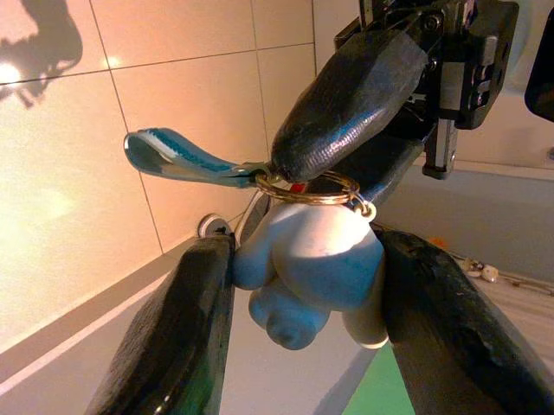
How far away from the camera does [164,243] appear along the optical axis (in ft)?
3.255

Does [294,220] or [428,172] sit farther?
[428,172]

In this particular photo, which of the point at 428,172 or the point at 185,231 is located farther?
the point at 185,231

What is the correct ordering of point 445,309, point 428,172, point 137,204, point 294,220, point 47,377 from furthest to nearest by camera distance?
point 137,204 > point 47,377 > point 428,172 > point 294,220 > point 445,309

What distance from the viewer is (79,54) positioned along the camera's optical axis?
77.7 centimetres

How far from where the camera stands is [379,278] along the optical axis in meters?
0.084

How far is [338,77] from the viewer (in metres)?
0.092

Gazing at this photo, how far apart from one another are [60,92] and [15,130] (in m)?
0.122

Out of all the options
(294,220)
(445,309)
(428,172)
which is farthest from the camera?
(428,172)

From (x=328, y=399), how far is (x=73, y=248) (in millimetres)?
641

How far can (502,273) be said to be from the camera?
1.099m

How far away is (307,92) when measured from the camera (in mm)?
94

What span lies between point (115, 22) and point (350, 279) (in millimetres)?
953

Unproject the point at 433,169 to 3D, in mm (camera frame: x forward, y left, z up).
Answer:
(169, -77, 16)

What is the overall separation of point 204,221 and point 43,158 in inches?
18.13

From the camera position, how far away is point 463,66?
0.119 metres

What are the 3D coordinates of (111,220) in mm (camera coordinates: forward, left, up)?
(868, 406, -44)

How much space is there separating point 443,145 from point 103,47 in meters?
0.882

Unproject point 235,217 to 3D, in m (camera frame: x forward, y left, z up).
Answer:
(1.206, 0.137, -0.052)

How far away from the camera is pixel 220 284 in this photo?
0.077 metres

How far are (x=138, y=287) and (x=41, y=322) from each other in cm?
21.4

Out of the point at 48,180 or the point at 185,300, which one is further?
the point at 48,180

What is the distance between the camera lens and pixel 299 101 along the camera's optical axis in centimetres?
9.4
